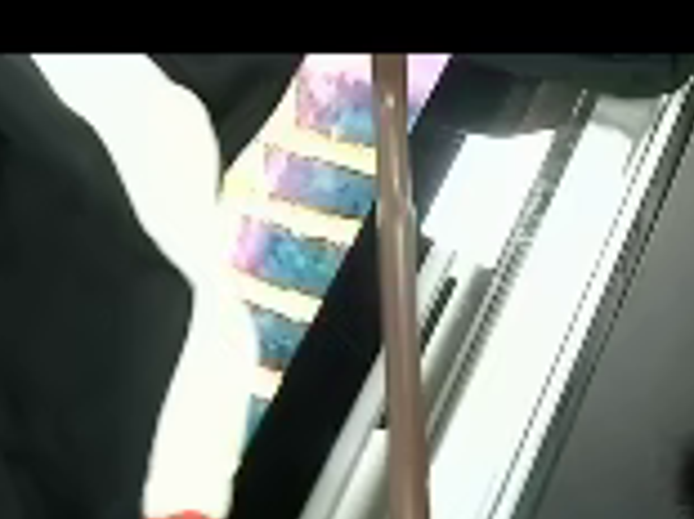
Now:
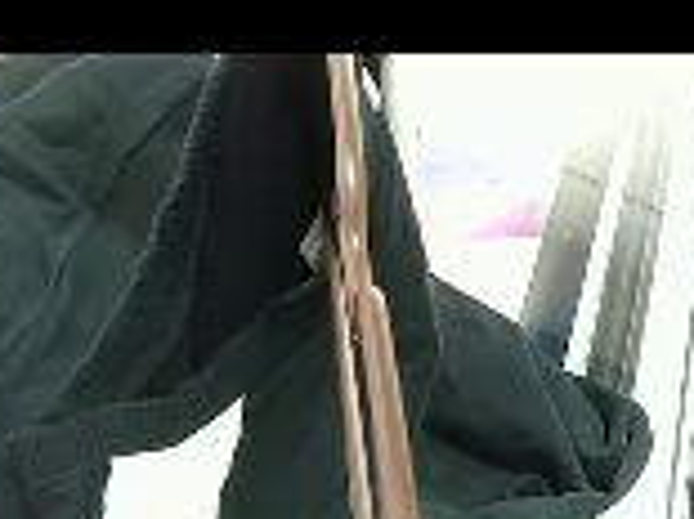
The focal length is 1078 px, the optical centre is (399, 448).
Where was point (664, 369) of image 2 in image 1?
out of view
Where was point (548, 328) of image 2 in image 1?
out of view
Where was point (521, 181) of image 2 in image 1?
out of view
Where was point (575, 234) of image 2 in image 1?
out of view
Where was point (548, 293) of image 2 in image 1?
out of view
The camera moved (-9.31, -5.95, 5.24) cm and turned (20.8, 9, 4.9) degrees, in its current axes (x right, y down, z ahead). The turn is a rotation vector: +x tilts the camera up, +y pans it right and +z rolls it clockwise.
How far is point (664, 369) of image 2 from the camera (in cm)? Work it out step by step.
In image 1: out of view, so can't triangulate
Estimated depth ≈ 64.4 cm
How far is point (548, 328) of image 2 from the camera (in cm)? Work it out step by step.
In image 1: out of view, so can't triangulate
Estimated depth ≈ 64.1 cm
